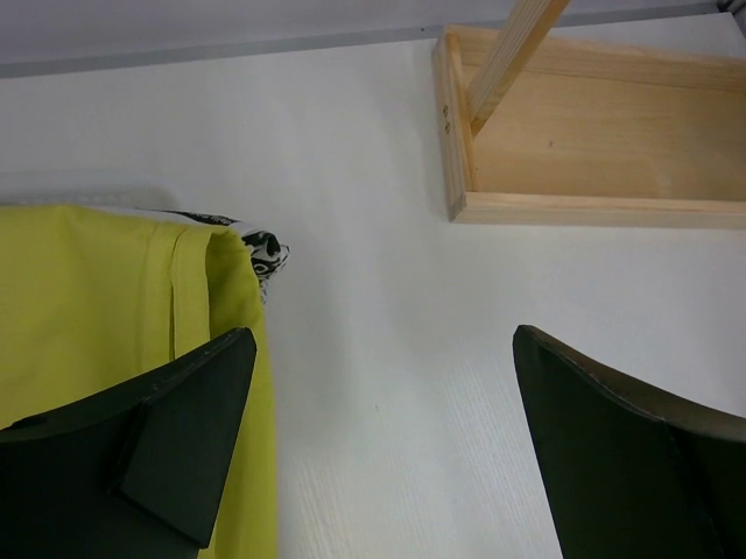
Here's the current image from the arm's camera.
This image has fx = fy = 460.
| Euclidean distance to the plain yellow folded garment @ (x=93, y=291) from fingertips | 16 centimetres |
